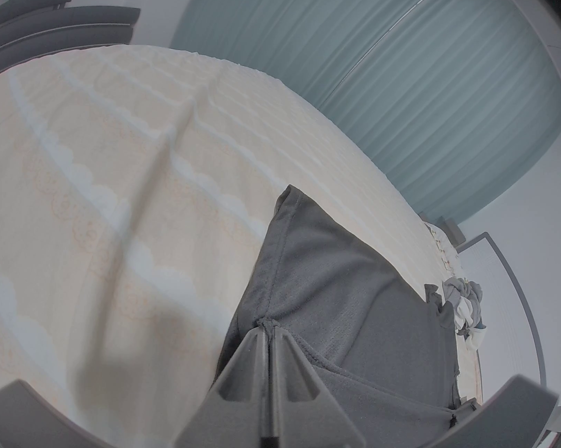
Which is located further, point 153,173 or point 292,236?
point 292,236

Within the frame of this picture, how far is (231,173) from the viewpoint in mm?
160

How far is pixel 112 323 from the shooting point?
5.3 cm

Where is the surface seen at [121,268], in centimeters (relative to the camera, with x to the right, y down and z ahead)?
(-7.8, 2.1, 6.8)

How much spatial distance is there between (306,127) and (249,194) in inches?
16.05

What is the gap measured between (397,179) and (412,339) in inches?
64.35

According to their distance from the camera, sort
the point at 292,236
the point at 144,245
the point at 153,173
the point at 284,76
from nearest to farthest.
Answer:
the point at 144,245, the point at 153,173, the point at 292,236, the point at 284,76

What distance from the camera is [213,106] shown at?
0.747 feet

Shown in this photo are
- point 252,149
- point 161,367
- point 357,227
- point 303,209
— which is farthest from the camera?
point 357,227

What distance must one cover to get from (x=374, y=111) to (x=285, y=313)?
1.617 metres

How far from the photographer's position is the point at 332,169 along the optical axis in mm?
360

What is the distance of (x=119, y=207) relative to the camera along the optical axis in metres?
0.081

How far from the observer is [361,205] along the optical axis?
342mm

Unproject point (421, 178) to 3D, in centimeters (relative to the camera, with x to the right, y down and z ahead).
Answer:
(125.0, -42.6, 136.3)

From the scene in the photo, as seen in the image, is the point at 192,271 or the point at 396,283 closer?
the point at 192,271

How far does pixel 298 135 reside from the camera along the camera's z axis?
1.198 feet

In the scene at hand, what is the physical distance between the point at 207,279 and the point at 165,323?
0.109ft

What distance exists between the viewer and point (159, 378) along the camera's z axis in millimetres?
52

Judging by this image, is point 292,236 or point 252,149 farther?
point 252,149

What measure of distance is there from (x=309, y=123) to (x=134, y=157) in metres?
0.542

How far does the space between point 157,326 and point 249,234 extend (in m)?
0.085

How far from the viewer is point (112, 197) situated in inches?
3.19

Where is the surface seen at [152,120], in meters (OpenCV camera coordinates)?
(-0.122, -0.104, 0.138)
